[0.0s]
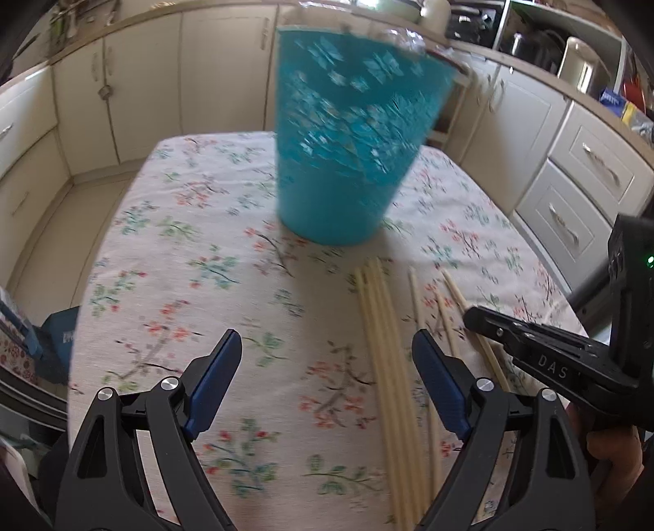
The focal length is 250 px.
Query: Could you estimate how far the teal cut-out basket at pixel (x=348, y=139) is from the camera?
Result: 0.131 m
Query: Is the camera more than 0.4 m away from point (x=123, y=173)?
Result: yes
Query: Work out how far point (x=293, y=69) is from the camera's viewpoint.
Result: 0.112 m
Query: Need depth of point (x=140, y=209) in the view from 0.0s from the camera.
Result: 0.194 m
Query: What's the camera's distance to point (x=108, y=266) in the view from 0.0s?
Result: 0.150 m
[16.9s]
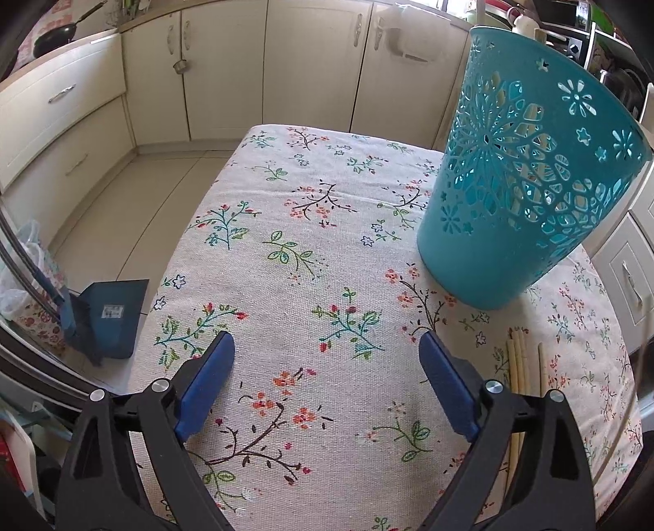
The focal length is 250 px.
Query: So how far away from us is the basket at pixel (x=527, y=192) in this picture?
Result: 0.084 m
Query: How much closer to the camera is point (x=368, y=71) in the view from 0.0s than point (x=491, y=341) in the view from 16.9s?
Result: 0.042 m
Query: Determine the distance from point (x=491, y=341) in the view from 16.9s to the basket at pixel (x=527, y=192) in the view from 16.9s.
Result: 0.103 m
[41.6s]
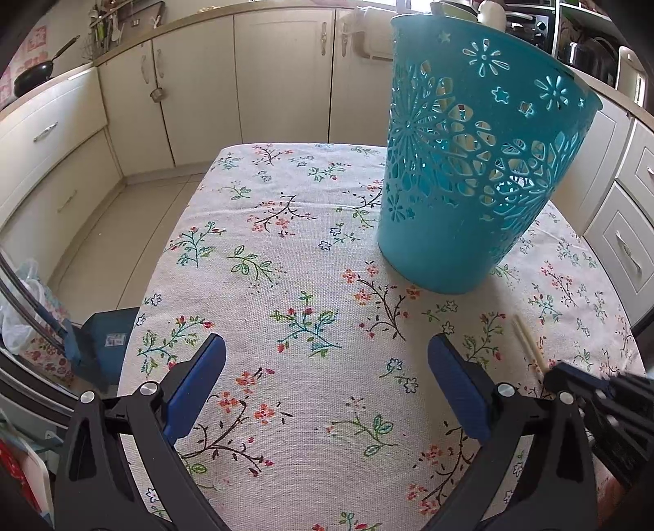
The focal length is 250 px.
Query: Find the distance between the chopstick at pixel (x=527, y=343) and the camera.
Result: 0.135 m
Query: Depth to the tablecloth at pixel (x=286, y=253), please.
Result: 0.179 m
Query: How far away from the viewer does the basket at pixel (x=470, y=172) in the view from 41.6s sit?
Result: 0.091 m
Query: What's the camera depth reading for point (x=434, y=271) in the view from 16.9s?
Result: 0.165 m
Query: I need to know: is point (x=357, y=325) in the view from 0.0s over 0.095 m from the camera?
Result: yes
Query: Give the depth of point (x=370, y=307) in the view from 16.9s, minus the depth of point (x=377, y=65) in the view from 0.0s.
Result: 0.052 m
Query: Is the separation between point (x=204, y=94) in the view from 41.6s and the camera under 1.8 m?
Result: yes
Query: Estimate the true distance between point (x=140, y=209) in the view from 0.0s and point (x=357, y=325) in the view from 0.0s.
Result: 0.226 m
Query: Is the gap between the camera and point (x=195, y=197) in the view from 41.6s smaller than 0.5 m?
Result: yes
